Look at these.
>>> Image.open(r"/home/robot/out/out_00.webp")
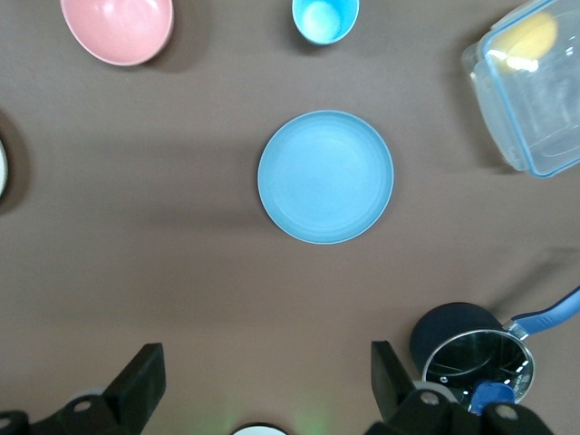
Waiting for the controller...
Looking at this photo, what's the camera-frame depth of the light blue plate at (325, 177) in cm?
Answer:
53.7
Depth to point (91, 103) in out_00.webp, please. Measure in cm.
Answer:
51.2
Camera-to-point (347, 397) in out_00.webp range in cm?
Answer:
66.0
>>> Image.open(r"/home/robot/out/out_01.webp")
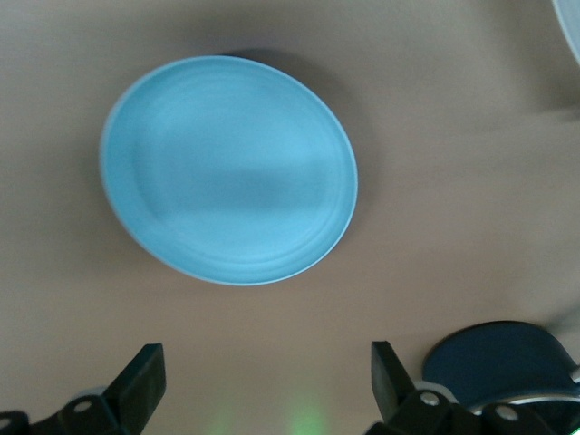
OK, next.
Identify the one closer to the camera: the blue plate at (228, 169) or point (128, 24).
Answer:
point (128, 24)
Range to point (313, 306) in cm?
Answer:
38.0
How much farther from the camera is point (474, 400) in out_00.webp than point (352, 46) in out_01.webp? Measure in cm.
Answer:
25.3
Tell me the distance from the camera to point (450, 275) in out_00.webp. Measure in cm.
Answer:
58.1
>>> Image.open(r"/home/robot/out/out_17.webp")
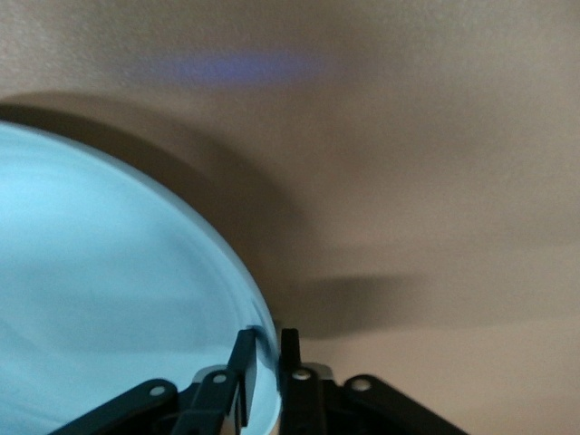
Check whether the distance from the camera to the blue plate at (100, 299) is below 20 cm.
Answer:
Yes.
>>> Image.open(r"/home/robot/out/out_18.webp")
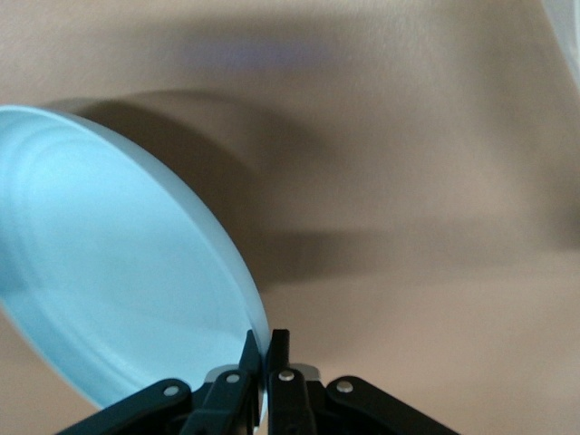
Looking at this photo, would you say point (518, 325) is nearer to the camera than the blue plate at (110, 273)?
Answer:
No.
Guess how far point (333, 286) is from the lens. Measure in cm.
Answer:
21.6
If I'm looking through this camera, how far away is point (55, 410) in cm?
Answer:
29.9
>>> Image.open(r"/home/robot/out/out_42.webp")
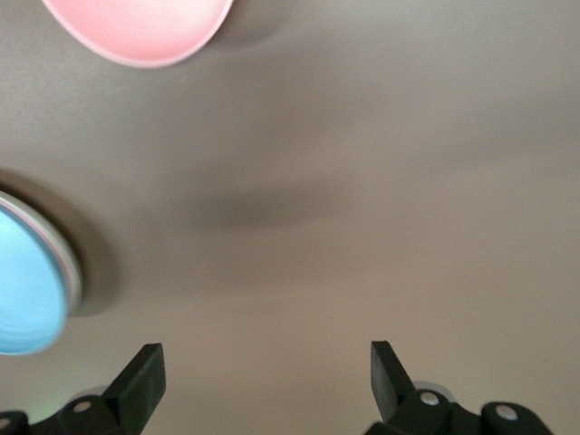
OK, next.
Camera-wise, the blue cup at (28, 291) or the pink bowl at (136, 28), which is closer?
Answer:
pink bowl
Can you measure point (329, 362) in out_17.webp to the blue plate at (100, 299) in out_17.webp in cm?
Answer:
11.3
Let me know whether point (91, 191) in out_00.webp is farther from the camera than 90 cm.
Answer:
No.
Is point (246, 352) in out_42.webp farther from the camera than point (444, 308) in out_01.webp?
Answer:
Yes.
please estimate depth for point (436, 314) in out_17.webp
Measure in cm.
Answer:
15.5
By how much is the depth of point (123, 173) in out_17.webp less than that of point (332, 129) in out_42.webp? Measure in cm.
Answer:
17.1
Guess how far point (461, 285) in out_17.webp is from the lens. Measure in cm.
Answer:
14.6
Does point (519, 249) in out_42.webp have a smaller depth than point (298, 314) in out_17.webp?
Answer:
No.
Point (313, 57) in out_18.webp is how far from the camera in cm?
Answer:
15.8
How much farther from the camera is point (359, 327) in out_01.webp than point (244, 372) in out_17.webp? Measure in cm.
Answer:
26.8
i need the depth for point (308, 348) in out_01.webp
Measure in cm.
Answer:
41.8
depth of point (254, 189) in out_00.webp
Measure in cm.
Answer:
54.6
